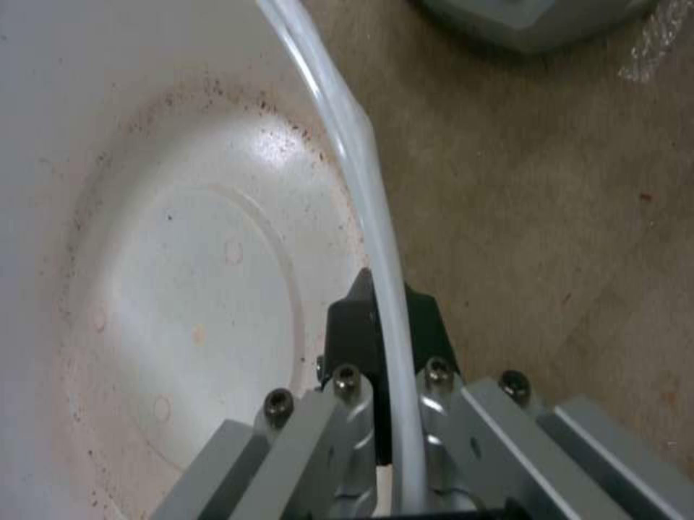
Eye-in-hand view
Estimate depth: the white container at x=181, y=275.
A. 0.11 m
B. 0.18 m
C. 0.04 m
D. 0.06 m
B

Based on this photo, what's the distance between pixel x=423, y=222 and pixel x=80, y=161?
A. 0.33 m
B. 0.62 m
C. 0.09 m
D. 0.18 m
B

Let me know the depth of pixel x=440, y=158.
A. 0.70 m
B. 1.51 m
A

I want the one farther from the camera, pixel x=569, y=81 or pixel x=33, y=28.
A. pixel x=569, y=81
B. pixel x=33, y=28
A

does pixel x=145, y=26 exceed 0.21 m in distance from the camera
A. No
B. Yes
A

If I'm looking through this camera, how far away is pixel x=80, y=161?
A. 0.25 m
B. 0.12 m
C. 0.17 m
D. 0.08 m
C

